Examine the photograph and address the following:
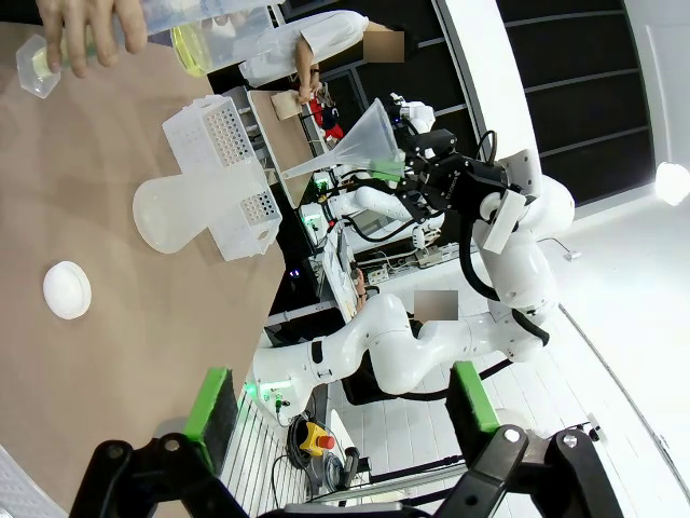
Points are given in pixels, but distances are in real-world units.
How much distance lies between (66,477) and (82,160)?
1.098 ft

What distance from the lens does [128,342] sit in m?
0.375

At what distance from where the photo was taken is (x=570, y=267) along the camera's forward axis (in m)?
3.854

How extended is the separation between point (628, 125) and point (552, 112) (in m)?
1.278

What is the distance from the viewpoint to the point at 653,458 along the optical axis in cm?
184.2

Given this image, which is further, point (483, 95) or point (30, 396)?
point (483, 95)

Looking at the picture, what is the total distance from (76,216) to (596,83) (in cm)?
538.3

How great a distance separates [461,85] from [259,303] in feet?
14.313

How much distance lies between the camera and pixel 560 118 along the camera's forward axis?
158.93 inches

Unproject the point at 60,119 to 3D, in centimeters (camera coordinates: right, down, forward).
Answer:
(-31.9, -16.6, 33.6)

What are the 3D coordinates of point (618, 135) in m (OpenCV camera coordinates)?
(3.662, -1.736, 4.067)

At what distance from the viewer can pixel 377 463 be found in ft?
9.265

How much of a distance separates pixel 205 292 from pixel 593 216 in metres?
5.265

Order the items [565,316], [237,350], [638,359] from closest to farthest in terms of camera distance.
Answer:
[237,350] → [638,359] → [565,316]

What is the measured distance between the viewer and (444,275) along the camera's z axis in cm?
474.9

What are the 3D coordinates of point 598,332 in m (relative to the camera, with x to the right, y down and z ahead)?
(2.332, 0.610, 2.989)

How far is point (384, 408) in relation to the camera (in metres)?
3.300

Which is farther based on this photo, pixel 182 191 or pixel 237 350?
pixel 237 350

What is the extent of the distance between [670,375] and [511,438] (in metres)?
3.517

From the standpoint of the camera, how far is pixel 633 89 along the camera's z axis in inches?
147.87

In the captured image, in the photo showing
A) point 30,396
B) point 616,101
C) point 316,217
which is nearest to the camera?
point 30,396

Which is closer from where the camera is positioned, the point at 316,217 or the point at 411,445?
the point at 316,217

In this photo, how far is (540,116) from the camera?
4046 mm
